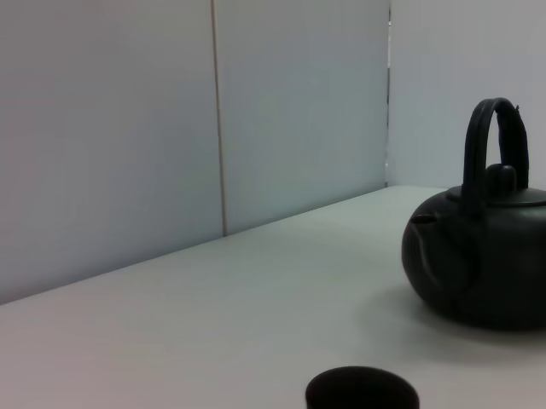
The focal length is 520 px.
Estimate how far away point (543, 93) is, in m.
0.77
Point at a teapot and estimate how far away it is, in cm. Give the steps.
Location: (478, 263)
Endpoints: (473, 110), (473, 326)
Size in pixels = 326 − 110 = 216 px
Real size ≈ 15.0 cm
Distance = focal length × real size / size in pixels = 520 × 15.0 / 216 = 36.1 cm
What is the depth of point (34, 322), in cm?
40.9
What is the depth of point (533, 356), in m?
0.32
